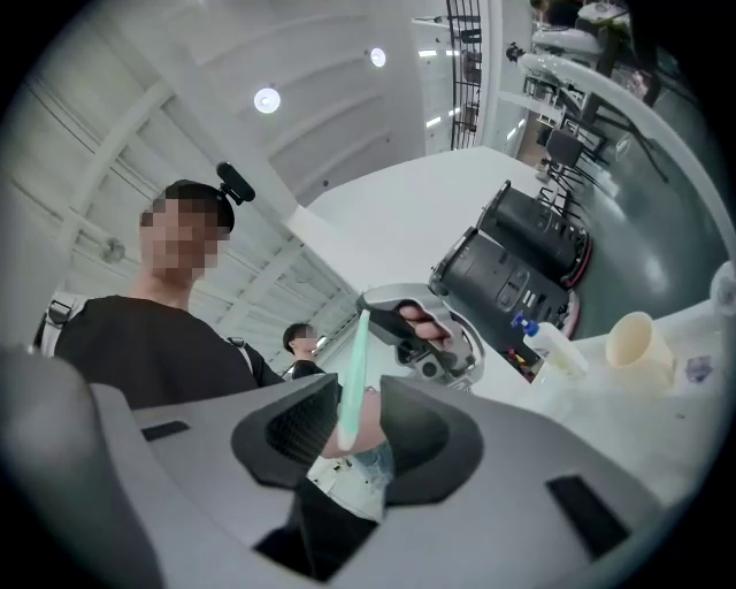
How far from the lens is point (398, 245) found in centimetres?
200.6

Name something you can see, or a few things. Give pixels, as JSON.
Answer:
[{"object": "cup", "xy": [638, 342]}, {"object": "handle", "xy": [354, 369]}]

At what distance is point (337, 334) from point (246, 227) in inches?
124.66

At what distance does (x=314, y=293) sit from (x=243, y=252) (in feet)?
5.19

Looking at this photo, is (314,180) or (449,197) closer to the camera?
(449,197)

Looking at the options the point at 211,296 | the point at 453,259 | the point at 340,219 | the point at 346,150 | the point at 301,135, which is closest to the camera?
the point at 453,259

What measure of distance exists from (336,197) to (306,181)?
2.72m

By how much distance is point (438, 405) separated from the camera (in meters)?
0.06

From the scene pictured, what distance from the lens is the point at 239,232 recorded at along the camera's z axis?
1498mm

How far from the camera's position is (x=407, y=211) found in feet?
7.21

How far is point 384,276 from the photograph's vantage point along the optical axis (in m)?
1.03

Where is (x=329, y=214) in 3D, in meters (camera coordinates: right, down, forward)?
(-0.509, -1.300, 2.710)

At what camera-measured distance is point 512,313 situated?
879 millimetres

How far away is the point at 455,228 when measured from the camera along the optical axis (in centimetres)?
186.1

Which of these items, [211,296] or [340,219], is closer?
[211,296]

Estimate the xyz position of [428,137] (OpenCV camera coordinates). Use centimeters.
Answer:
(261.1, -596.3, 507.4)

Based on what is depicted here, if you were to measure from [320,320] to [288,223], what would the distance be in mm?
2468

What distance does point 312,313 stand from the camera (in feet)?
11.32
